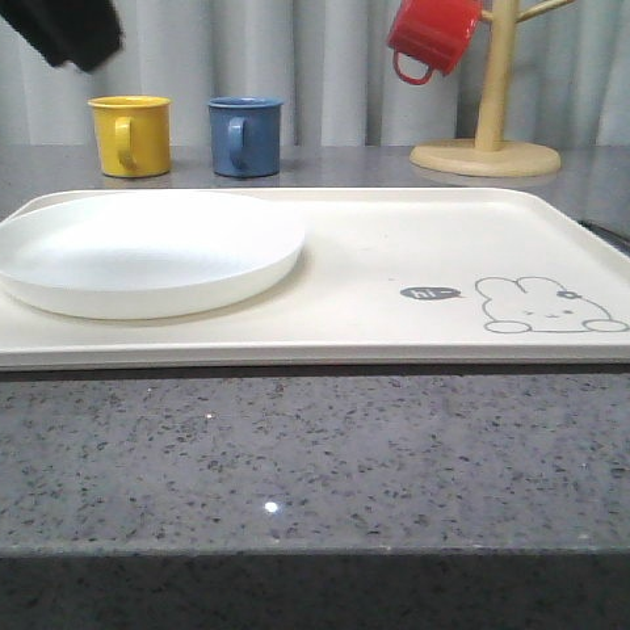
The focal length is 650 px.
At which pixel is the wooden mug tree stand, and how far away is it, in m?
(490, 154), 0.667 m
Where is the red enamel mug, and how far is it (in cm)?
(435, 34), 61.0 cm
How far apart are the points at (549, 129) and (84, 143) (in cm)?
57.8
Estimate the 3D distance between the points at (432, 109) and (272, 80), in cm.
19.0
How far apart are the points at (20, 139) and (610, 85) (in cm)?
73.0
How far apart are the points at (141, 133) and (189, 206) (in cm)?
17.2
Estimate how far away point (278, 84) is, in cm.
74.9
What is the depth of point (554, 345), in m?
0.268
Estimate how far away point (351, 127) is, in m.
0.766
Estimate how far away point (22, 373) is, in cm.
27.1
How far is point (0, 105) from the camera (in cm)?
82.4
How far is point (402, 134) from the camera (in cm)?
78.0
